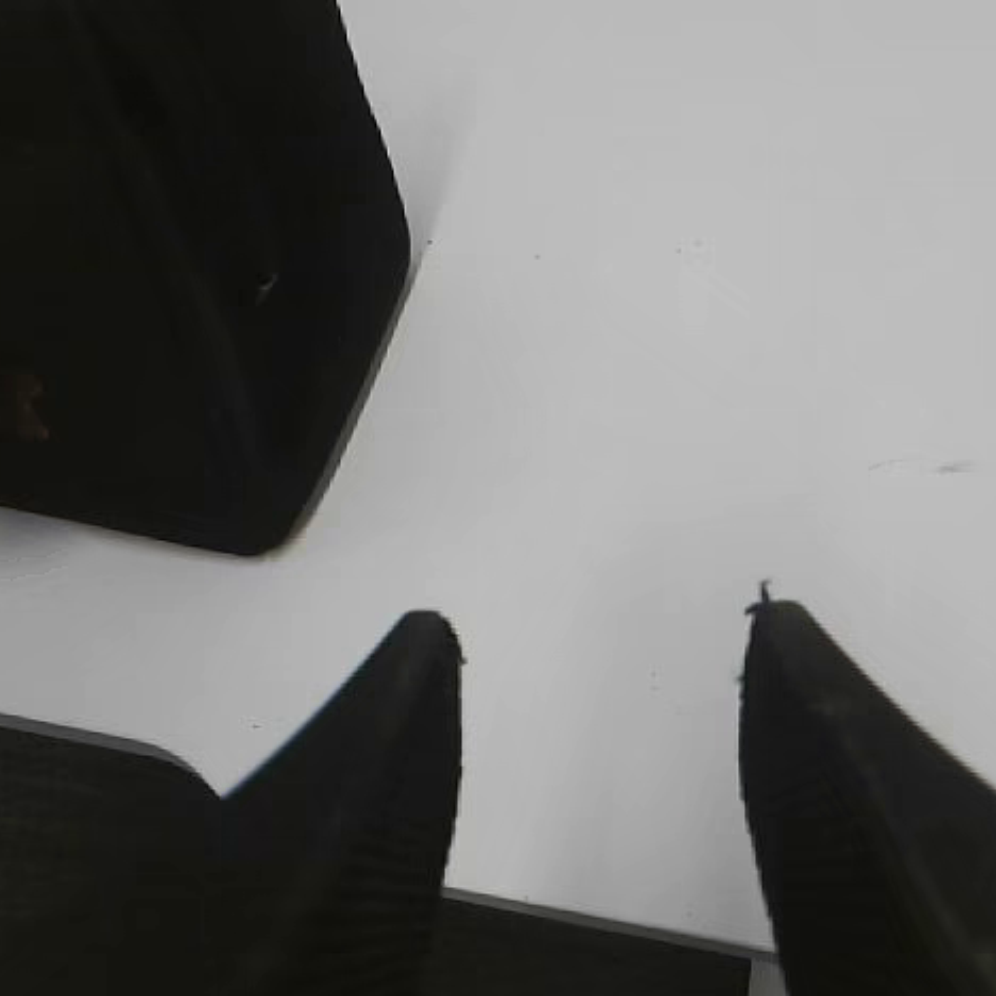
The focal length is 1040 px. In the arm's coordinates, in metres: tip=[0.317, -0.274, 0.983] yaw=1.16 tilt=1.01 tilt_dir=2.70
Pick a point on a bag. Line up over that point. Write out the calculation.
Bag: pixel (145, 256)
Where the gripper would land: (568, 985)
Offset right in the picture ≈ -0.128 m
Offset up in the picture ≈ 0.182 m
Picture right, in the arm's axes = (cos(yaw), sin(yaw)) = (cos(1.16), sin(1.16)) = (0.399, 0.917)
Picture up, in the arm's axes = (-sin(yaw), cos(yaw)) = (-0.917, 0.399)
Move = offset right * picture right + offset up * picture up = -0.128 * (0.399, 0.917) + 0.182 * (-0.917, 0.399) = (-0.218, -0.045) m
Goal = tip + move = (0.317, -0.274) + (-0.218, -0.045) = (0.099, -0.319) m
Length of the move = sqrt((-0.218)^2 + (-0.045)^2) = 0.223 m
Lined up before the move (within 0.02 m)? 0.223 >= 0.02, so no
